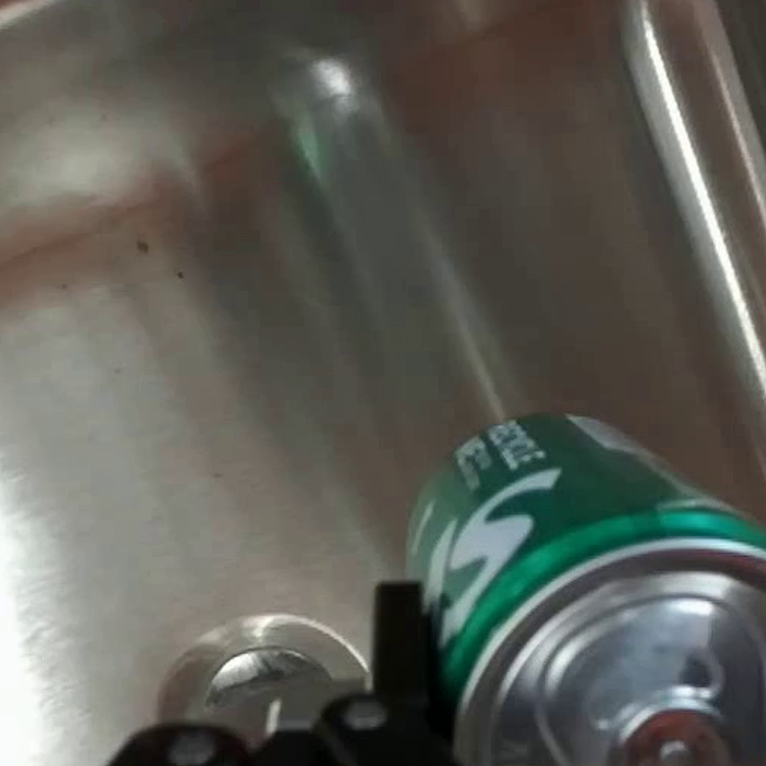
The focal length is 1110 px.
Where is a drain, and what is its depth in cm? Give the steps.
Pixel: (262, 662)
Endpoints: (161, 714), (346, 643)
Size in pixels = sqrt((346 - 161)^2 + (714 - 643)^2) = 198 px
Actual size ≈ 5.5 cm
Depth = focal length * actual size / size in pixels = 1110 * 5.5 / 198 = 30.8 cm
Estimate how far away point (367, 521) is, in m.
0.298
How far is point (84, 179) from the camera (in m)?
0.268
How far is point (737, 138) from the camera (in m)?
0.268
